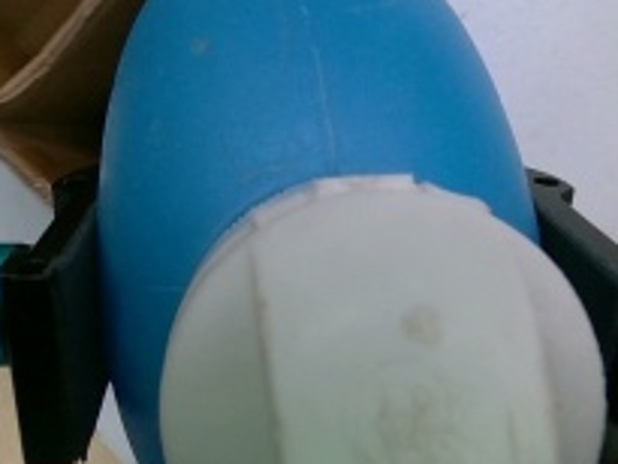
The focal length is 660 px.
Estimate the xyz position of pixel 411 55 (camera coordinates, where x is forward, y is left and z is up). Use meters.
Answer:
(0.091, -0.014, 0.024)

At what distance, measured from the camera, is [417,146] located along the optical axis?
0.275ft

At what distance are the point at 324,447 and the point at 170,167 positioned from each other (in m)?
0.04

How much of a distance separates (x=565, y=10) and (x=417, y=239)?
33.5cm

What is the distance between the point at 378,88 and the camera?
0.280ft

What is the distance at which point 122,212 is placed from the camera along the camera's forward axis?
0.09 m

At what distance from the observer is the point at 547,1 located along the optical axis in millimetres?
351

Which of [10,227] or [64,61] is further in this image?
[10,227]

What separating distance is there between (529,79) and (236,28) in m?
0.30

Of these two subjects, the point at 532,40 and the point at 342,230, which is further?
the point at 532,40

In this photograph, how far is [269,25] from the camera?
8.8 centimetres

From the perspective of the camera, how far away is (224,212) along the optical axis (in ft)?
0.26

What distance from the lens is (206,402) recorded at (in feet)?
0.20

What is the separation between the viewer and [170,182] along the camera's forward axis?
0.08 m

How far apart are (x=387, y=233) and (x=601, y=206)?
33.6 centimetres

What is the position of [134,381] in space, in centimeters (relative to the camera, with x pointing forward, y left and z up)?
(8.7, 2.4, -2.0)

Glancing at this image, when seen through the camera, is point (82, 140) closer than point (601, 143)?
Yes

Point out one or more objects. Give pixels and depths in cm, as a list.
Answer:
- cardboard divider [64,61]: 19.1 cm
- white cap [384,369]: 5.7 cm
